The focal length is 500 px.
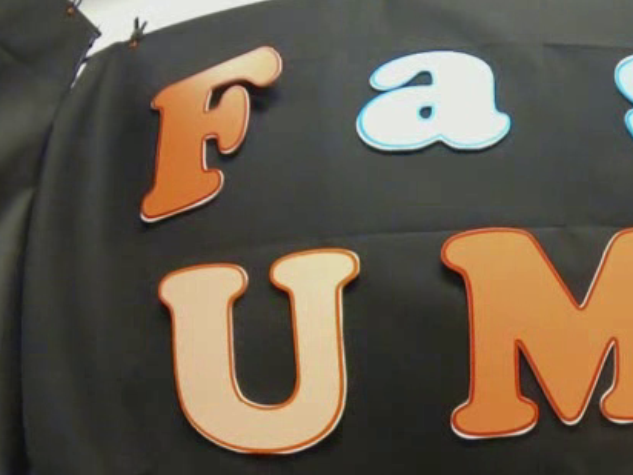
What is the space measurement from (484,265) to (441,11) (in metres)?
0.591

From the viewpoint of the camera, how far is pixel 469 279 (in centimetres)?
65.9

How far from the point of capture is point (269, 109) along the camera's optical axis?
0.849 meters

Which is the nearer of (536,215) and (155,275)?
(536,215)

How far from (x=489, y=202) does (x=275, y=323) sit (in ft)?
1.219

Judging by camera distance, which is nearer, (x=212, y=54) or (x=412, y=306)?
(x=412, y=306)

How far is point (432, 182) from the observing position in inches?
28.66

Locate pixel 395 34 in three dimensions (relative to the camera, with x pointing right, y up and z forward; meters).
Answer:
(0.110, 0.438, 0.855)

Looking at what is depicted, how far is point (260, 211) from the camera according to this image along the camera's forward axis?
78.2cm

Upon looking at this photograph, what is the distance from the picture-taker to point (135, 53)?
3.386ft

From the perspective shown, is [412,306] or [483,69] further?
[483,69]

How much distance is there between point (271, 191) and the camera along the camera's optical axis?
789 mm

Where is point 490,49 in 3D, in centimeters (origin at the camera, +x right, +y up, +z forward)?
(27.3, 40.0, 80.1)

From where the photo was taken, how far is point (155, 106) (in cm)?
93.4

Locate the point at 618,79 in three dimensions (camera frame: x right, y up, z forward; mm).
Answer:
(494, 359, 730)

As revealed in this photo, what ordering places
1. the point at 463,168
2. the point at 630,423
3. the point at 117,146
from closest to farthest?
the point at 630,423
the point at 463,168
the point at 117,146

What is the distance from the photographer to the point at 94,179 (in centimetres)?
92.1

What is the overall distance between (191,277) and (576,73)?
752 millimetres

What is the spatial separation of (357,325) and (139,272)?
400mm

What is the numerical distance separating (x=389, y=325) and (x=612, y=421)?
14.13 inches

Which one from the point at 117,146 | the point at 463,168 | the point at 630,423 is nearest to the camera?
the point at 630,423

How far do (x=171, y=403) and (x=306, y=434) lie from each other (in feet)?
0.762

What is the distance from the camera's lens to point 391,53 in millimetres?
840
